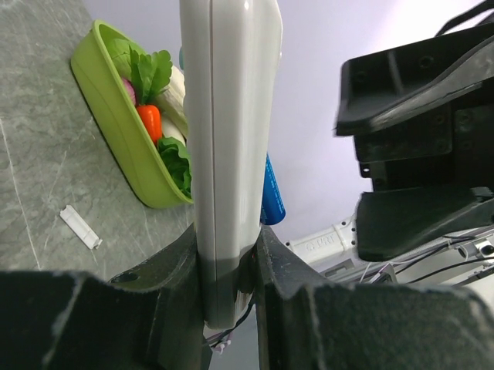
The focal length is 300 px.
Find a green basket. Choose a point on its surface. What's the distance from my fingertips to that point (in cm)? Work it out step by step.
Where the fingertips would meet: at (233, 222), depth ≈ 14.9 cm
Green basket: at (103, 90), depth ≈ 47.8 cm
Ahead = object depth − fingertip depth = 47.8 − 14.9 = 32.9 cm
Right of the fingertips ≈ -22.0 cm
Down from the fingertips ≈ -17.1 cm
Total distance = √(ahead² + right² + down²) = √(32.9² + (-22.0)² + (-17.1)²) = 43.1 cm
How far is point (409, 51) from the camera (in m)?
0.15
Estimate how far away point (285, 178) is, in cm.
78.7
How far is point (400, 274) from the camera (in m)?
0.77
